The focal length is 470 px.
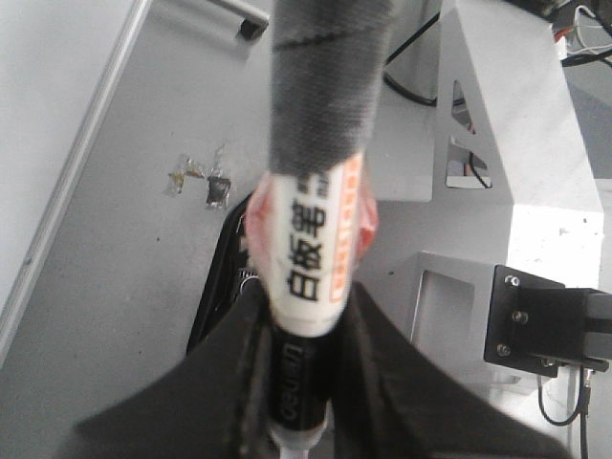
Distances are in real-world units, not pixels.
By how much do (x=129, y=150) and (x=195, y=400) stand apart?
1.069 metres

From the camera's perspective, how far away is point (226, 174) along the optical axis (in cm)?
112.0

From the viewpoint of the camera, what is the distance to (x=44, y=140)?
0.320 metres

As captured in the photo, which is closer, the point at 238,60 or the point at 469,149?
the point at 469,149

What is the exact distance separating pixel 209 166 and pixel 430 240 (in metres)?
0.664

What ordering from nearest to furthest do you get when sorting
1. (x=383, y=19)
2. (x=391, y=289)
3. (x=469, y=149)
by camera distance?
(x=383, y=19) < (x=469, y=149) < (x=391, y=289)

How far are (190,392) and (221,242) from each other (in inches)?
40.17

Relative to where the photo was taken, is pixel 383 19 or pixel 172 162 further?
pixel 172 162

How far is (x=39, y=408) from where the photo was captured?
2.885 ft

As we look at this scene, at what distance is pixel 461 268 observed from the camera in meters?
0.429

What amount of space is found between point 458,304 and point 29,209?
1.311 feet

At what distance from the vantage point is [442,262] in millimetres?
485

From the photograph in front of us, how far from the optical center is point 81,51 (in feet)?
1.093

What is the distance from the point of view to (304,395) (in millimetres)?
97

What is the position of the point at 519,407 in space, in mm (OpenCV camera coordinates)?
(247, 231, 549)

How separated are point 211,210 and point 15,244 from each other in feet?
2.528

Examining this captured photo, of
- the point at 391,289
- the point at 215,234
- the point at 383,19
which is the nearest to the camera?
the point at 383,19

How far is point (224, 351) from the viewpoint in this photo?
8.0 cm

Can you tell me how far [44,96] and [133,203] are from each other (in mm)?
748

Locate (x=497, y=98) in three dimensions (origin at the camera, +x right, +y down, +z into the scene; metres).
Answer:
(0.180, -0.104, 0.445)

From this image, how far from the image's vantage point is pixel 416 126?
135.1cm

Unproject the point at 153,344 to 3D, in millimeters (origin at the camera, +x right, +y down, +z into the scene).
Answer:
(-312, 277, 959)

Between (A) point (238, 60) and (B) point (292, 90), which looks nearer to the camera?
(B) point (292, 90)
